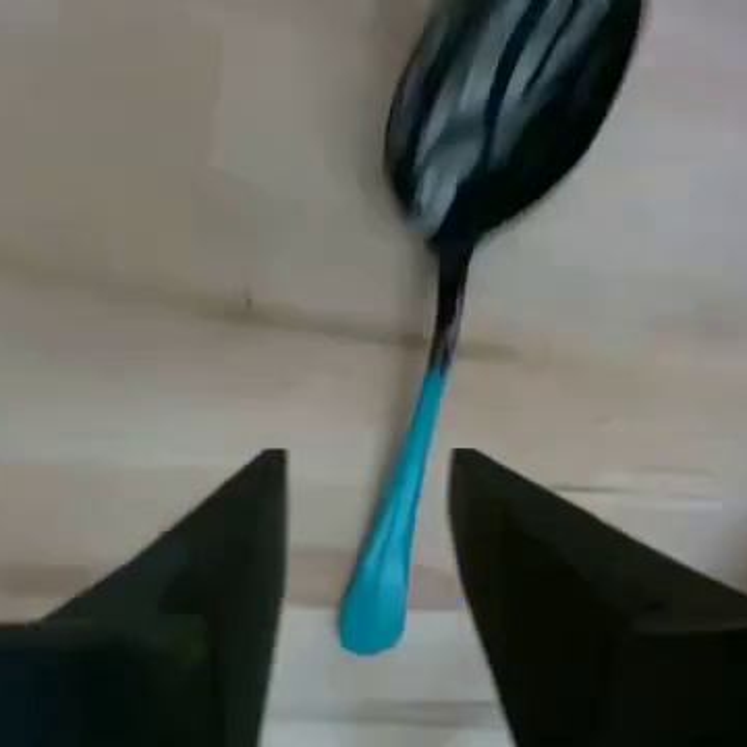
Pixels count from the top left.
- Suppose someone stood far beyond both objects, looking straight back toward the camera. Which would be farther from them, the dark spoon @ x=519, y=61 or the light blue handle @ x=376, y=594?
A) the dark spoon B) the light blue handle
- A)
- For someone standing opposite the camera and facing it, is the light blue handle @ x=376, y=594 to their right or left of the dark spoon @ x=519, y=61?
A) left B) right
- B)
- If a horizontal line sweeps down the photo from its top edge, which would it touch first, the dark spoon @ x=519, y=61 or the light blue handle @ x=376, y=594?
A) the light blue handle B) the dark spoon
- B)
